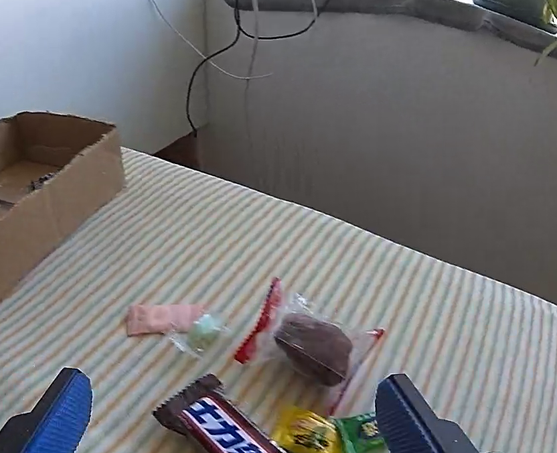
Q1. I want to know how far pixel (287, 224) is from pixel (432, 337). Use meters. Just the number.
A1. 0.153

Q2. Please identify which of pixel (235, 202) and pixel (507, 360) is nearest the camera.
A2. pixel (507, 360)

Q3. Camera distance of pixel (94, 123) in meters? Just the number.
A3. 0.357

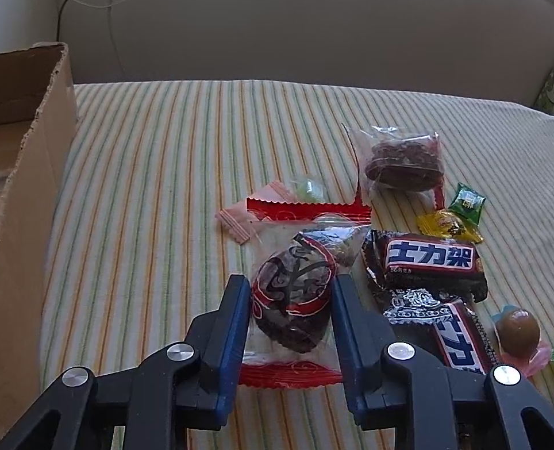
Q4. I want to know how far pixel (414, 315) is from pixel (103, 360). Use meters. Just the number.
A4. 0.131

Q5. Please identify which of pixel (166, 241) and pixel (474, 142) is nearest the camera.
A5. pixel (166, 241)

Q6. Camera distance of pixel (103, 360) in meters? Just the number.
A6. 0.131

